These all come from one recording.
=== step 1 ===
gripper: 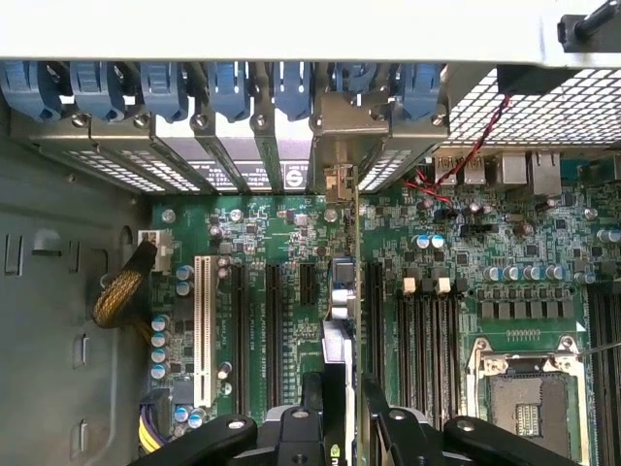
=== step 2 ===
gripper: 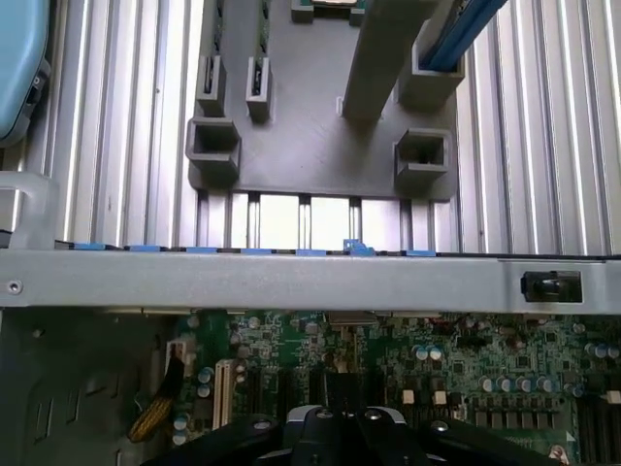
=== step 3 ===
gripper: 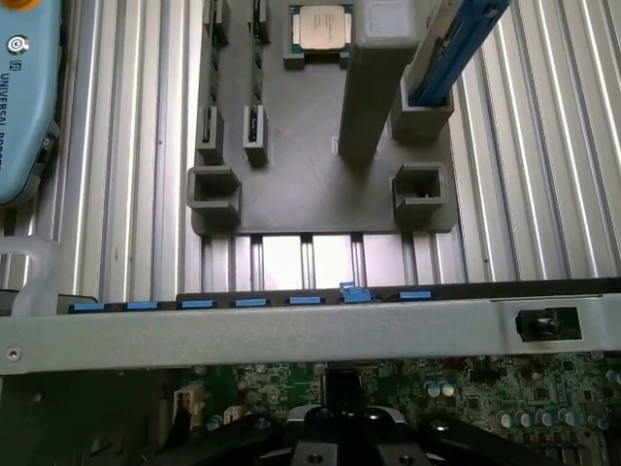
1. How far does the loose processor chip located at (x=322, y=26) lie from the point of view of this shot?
318 millimetres
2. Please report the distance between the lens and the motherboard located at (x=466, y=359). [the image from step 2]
262 millimetres
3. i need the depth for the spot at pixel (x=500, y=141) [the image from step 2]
309 millimetres
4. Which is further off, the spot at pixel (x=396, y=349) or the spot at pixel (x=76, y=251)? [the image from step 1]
the spot at pixel (x=396, y=349)
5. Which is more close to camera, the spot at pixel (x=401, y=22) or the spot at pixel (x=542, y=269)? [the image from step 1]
the spot at pixel (x=401, y=22)
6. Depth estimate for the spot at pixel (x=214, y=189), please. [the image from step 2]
295 millimetres
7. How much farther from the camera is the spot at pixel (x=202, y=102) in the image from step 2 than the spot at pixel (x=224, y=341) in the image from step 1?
49 millimetres
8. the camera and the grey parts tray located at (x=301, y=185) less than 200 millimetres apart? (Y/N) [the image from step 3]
N
